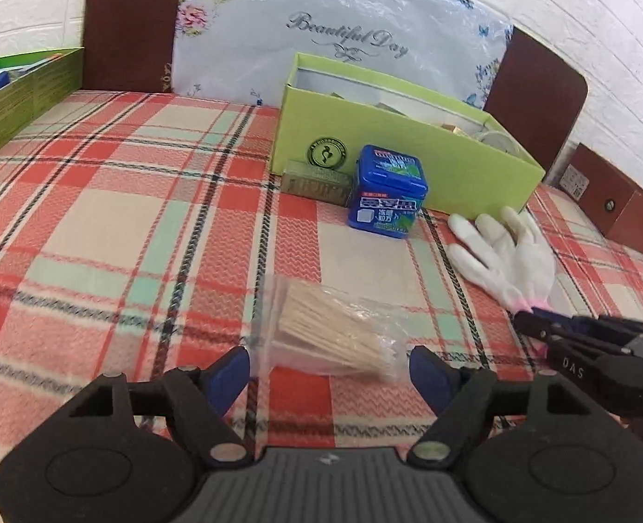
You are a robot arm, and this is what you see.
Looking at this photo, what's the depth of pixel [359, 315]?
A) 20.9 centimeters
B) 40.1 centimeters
A) 20.9 centimeters
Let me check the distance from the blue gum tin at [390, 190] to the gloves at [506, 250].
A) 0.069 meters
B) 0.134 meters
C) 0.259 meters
B) 0.134 meters
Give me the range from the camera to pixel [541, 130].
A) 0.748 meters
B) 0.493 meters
B) 0.493 meters
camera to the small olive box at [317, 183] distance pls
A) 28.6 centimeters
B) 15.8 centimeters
A) 28.6 centimeters
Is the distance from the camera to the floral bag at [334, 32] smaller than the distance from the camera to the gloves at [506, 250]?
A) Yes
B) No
B) No
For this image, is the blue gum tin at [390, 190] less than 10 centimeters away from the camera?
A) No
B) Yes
A) No
